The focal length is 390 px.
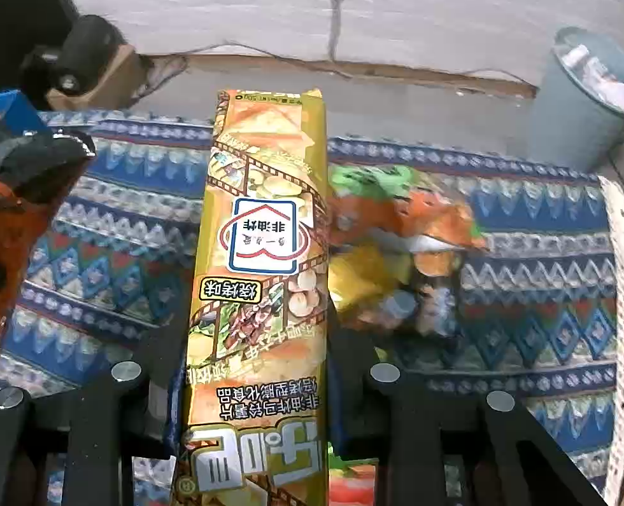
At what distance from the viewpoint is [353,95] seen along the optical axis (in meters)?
0.883

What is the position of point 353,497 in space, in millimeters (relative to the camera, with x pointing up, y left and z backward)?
(-169, -34, -233)

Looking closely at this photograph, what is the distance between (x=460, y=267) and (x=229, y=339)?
0.252 m

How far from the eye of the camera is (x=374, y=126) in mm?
847

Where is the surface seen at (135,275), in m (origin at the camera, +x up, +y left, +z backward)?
(-0.024, 0.160, -0.336)

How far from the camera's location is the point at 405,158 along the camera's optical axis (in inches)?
13.93

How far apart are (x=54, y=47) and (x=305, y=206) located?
3.400 ft

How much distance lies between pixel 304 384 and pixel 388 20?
0.871 m

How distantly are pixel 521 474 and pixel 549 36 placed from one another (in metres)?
0.955

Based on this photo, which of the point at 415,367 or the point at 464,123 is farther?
the point at 464,123

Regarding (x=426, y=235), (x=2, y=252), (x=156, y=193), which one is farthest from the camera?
(x=156, y=193)

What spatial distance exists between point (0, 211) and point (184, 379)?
13.9 cm

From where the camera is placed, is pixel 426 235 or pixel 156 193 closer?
pixel 426 235

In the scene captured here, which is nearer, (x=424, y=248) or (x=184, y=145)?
(x=424, y=248)

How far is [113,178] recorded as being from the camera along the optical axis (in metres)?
0.367

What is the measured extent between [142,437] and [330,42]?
0.948 metres

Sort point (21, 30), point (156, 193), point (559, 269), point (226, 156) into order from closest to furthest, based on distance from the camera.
point (226, 156)
point (559, 269)
point (156, 193)
point (21, 30)

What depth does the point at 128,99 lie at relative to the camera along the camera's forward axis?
925mm

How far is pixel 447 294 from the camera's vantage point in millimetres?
299

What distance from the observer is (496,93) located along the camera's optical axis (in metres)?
0.864

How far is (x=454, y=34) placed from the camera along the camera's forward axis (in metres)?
0.748

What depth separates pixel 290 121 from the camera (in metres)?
0.127

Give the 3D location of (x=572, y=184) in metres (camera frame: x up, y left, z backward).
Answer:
(0.057, -0.266, -0.329)
